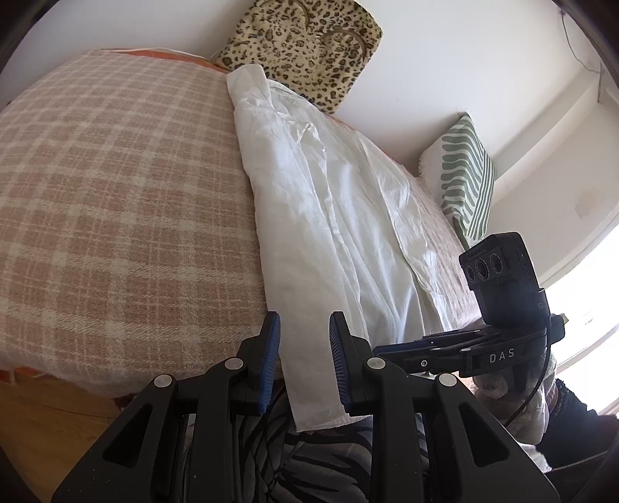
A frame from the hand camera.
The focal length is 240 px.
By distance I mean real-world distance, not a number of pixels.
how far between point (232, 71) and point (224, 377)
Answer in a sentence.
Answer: A straight line from point (232, 71) to point (224, 377) would be 630 millimetres long.
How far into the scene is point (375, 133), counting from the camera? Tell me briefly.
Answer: Measured from the camera, point (375, 133) is 791 millimetres away.
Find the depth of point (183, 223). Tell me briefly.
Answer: The scene depth at point (183, 223) is 162 millimetres.
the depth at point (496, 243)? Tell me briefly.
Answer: The distance between the lens and point (496, 243) is 138 millimetres.
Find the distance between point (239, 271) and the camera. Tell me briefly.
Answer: Along the camera's viewing axis, point (239, 271) is 170 millimetres out.
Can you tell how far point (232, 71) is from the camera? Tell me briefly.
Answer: The z-distance from the camera to point (232, 71) is 431 millimetres.
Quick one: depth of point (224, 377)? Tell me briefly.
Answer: The camera sees point (224, 377) at a depth of 68 millimetres.
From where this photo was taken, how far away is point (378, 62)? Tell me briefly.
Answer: Point (378, 62) has a depth from the camera of 540 millimetres.
